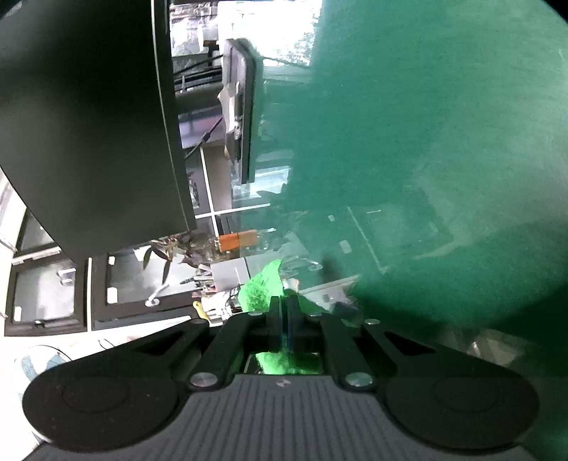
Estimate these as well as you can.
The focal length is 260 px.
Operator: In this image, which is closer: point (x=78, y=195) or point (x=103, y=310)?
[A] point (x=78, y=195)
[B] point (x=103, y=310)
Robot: A
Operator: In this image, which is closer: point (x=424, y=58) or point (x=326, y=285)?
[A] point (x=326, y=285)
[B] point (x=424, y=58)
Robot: B
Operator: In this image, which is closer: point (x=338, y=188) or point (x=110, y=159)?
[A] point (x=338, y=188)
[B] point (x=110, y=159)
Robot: A
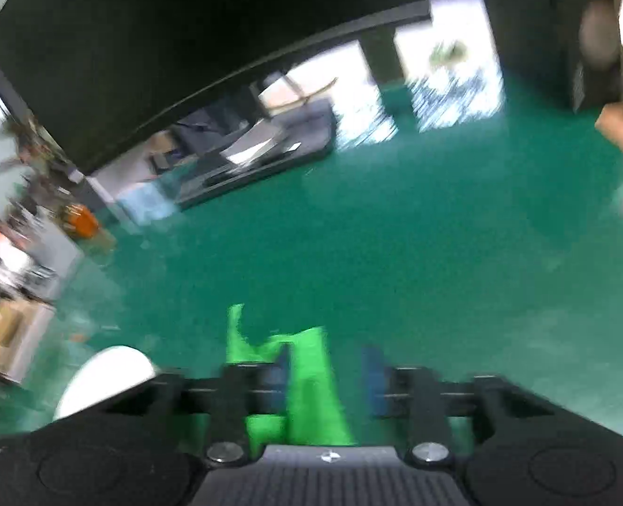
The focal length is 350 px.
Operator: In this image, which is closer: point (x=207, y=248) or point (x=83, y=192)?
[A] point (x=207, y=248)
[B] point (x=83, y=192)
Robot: A
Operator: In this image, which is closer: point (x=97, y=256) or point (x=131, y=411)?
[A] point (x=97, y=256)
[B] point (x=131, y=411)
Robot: B
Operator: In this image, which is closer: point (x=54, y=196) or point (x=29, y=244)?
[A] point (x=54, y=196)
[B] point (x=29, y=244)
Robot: B
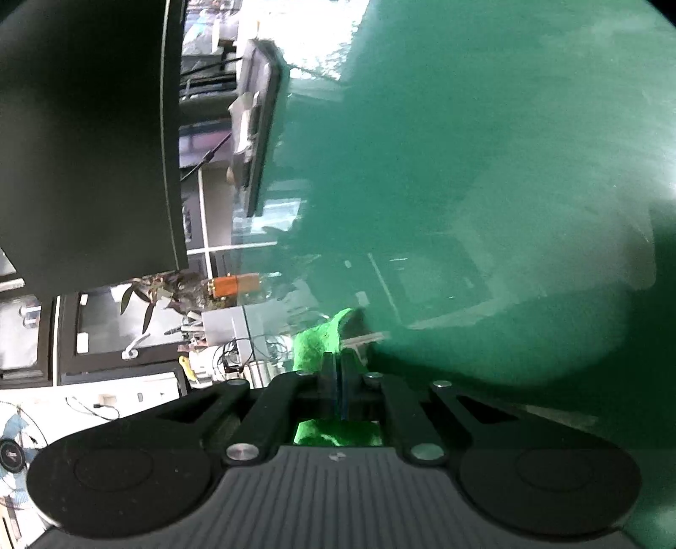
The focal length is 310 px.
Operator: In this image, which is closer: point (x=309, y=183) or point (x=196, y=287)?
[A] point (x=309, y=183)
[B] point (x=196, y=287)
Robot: A
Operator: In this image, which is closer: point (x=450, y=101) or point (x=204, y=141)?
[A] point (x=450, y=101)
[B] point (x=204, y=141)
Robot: A
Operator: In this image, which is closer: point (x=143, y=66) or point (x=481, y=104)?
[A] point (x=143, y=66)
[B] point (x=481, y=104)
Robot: B
